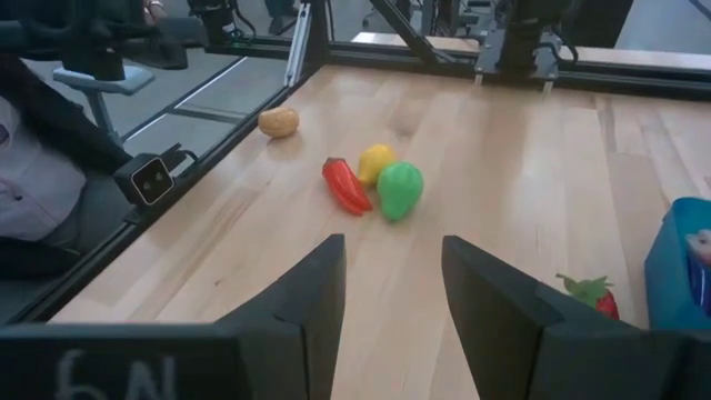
If the photo were cut along a vertical line running between the red pepper at pixel (x=341, y=179) and the strawberry at pixel (x=589, y=290), which piece would hold the red pepper at pixel (x=341, y=179), the right or left one? Left
If the image were wrongly displayed as its mirror image, which way would one look from the strawberry at pixel (x=589, y=290) to find the red pepper at pixel (x=341, y=179), left or right? Right
